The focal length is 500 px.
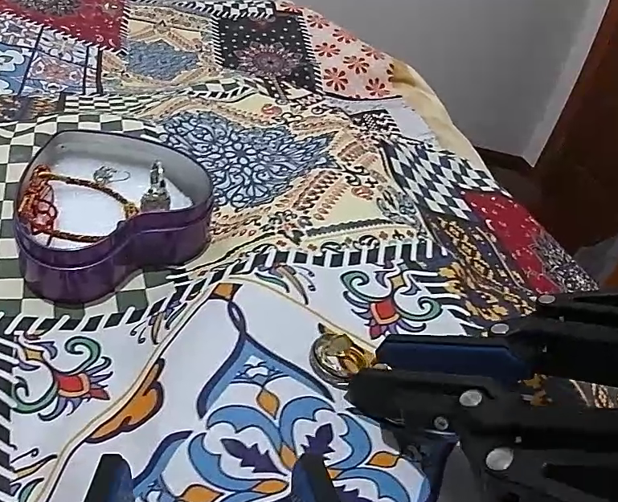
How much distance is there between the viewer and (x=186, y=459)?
0.132m

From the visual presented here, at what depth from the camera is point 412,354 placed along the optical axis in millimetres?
175

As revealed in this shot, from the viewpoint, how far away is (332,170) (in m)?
0.295

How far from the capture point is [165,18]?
2.232 feet

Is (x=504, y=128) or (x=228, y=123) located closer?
(x=228, y=123)

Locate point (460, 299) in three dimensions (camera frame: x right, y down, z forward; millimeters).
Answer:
(72, 20, 225)

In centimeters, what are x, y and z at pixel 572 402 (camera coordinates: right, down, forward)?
(11.7, 5.8, 18.5)

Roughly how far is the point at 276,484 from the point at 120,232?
127 mm

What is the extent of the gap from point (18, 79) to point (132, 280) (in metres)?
0.362

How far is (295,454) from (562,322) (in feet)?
0.353

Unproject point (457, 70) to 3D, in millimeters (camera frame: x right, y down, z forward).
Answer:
(600, -720, 1801)

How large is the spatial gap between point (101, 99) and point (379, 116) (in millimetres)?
374

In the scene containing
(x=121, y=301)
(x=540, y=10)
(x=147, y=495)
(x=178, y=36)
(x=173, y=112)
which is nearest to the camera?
(x=147, y=495)

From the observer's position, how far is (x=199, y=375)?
16.1cm

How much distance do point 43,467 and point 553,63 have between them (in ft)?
7.629

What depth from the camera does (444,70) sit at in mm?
1785

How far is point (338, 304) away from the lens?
0.692ft

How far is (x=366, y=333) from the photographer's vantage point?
20.2cm

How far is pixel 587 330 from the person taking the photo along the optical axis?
0.153 m

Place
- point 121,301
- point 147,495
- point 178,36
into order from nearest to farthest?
point 147,495 → point 121,301 → point 178,36

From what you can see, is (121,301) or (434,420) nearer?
(434,420)

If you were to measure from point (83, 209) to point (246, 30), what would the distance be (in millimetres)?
608

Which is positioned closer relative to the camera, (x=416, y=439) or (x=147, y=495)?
(x=147, y=495)
